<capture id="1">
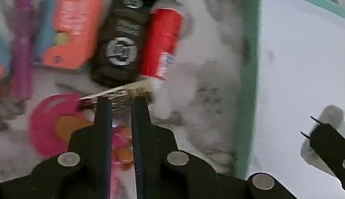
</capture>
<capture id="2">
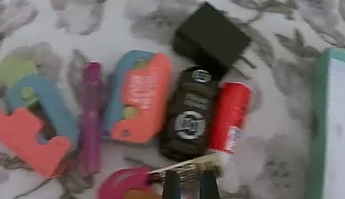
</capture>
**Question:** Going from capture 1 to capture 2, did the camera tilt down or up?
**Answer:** up

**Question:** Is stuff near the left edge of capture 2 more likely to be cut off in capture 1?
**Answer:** yes

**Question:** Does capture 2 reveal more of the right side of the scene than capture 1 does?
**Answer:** no

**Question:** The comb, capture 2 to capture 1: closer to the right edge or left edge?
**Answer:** left edge

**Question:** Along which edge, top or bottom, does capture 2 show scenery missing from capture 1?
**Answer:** top

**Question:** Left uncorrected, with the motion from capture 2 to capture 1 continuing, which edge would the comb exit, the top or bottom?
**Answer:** top

